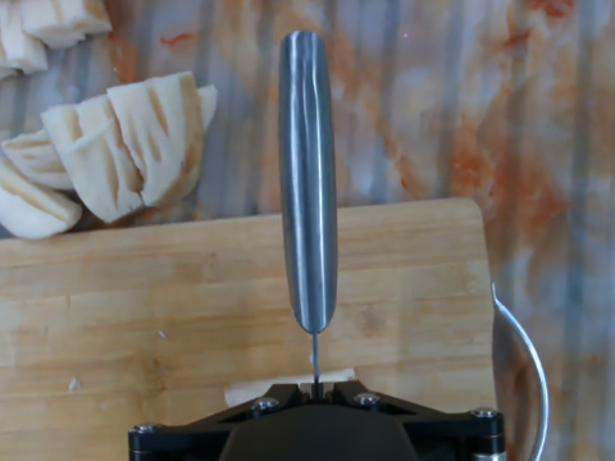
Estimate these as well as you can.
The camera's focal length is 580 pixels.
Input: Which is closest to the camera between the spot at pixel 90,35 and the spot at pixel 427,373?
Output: spot at pixel 427,373
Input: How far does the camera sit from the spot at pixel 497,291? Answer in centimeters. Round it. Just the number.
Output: 35
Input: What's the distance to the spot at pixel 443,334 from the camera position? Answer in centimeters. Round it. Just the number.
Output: 33
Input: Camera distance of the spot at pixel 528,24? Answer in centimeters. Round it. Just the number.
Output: 36
